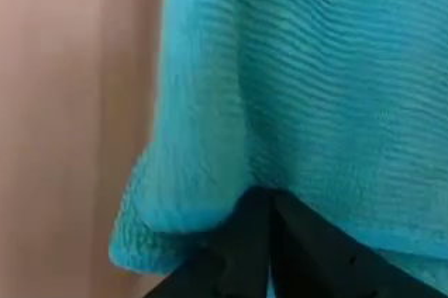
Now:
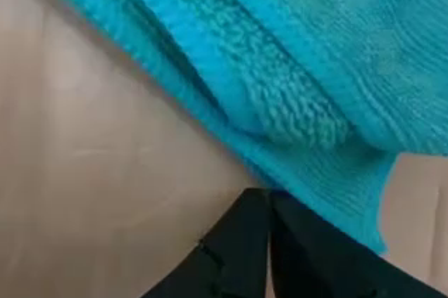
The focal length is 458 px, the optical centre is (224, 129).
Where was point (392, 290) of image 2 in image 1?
on the gripper
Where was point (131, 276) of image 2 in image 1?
out of view
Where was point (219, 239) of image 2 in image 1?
on the gripper
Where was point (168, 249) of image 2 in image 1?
out of view
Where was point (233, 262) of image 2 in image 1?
on the gripper
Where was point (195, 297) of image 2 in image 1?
on the gripper
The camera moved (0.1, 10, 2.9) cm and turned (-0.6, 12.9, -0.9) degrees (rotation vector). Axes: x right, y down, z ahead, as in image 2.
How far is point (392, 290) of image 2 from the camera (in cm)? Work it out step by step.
In image 1: it moves with the camera, so can't triangulate
Depth ≈ 6.0 cm
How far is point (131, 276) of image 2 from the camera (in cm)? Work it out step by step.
In image 1: out of view, so can't triangulate
Depth ≈ 8.6 cm
